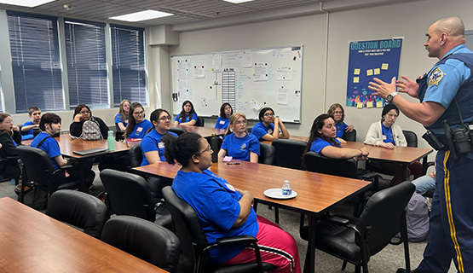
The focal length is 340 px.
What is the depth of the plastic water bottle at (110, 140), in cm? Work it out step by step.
Opposite edges: (111, 130), (111, 151)
Physical size ≈ 25.2 cm
Size in pixels = 151 - 130 = 21 px
Depth = focal length · physical size / size in pixels = 340 · 25.2 / 21 = 408.0 cm
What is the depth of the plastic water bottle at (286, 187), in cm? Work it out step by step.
Opposite edges: (287, 180), (287, 195)
Physical size ≈ 10.1 cm
Size in pixels = 195 - 180 = 15 px
Depth = focal length · physical size / size in pixels = 340 · 10.1 / 15 = 228.9 cm
